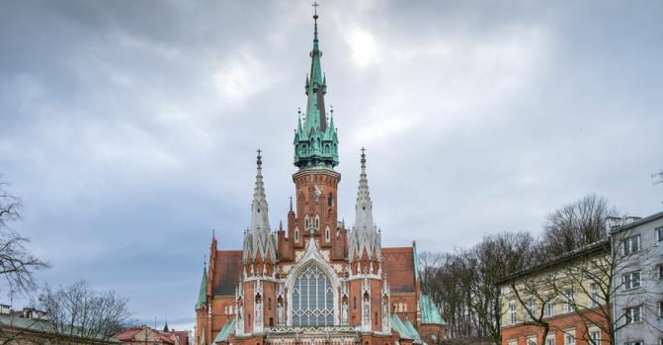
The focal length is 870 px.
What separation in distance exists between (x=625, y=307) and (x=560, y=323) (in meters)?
8.62

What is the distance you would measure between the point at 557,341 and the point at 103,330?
41310 millimetres

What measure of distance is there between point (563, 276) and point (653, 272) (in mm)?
6704

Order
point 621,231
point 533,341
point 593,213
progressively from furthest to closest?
1. point 593,213
2. point 533,341
3. point 621,231

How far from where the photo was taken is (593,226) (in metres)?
65.9

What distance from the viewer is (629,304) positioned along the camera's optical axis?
52.4 meters

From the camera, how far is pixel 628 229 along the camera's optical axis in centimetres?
5225

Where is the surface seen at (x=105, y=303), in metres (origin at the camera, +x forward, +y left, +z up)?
(71.96, 18.84, -10.94)

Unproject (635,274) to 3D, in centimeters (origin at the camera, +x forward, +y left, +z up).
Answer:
(5209, -1814, -607)

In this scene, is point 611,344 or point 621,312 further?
point 621,312

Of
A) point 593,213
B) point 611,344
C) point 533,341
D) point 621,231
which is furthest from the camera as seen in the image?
point 593,213

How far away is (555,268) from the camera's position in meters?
54.5

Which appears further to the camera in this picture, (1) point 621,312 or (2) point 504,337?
(2) point 504,337

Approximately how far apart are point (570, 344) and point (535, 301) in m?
3.53

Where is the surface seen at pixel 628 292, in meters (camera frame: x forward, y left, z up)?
(52.37, -17.82, -7.17)

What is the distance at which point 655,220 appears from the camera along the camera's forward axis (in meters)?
50.9

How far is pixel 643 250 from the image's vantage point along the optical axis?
50.3 meters

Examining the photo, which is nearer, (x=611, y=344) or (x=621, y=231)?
(x=611, y=344)

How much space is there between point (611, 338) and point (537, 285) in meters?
10.0

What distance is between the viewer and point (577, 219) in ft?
232

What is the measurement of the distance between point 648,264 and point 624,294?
131 inches

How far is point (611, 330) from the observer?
41.8 meters

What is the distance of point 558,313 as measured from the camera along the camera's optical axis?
58.5 meters
